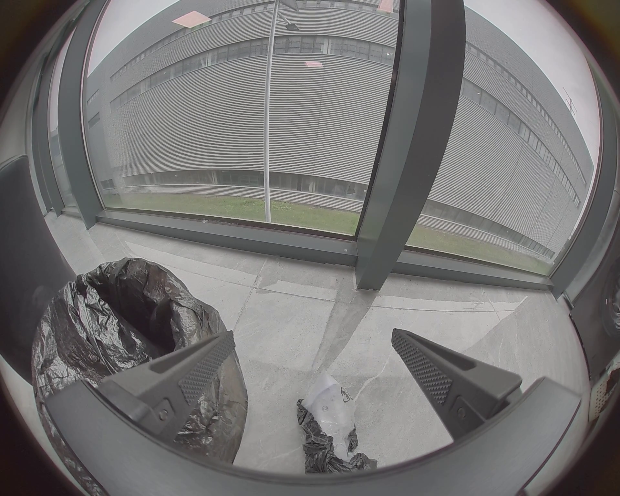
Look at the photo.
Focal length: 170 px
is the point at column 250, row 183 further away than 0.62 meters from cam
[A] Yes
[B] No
B
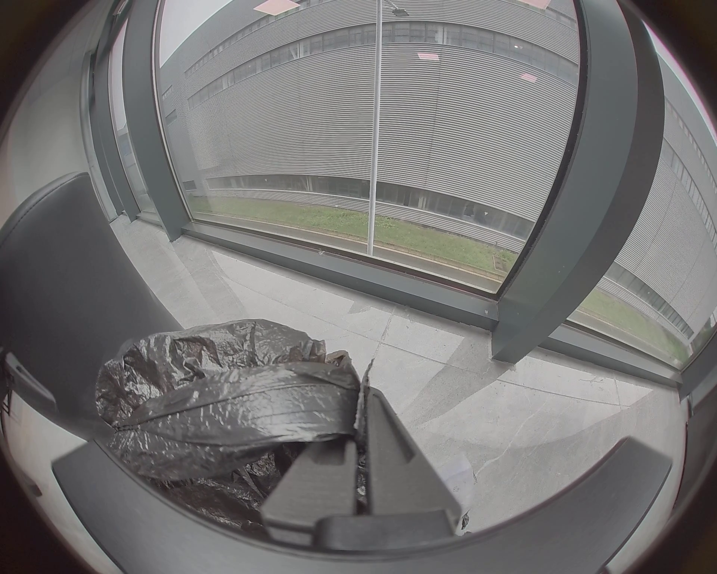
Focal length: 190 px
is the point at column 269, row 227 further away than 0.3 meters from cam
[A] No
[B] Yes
B
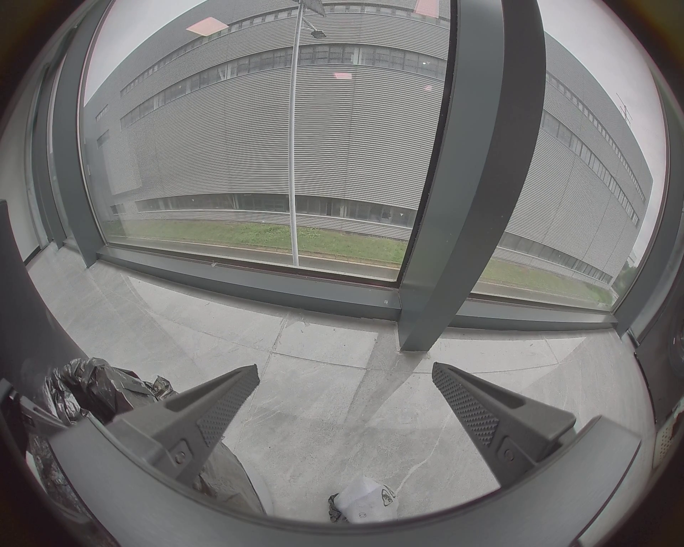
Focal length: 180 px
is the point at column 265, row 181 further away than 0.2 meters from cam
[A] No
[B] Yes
B
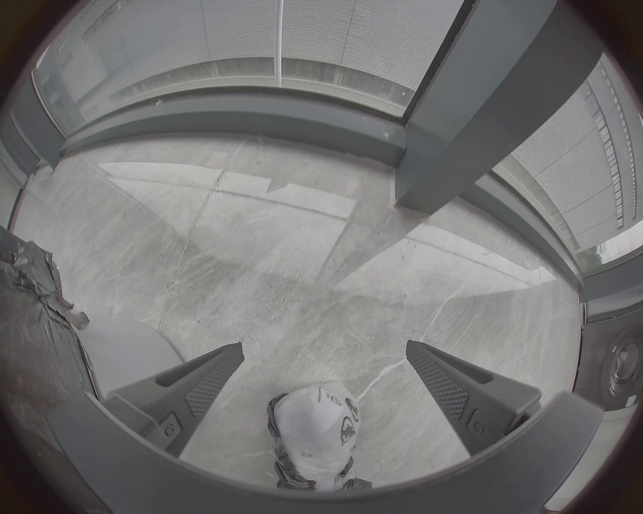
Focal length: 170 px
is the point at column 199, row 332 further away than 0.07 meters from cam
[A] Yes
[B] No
A
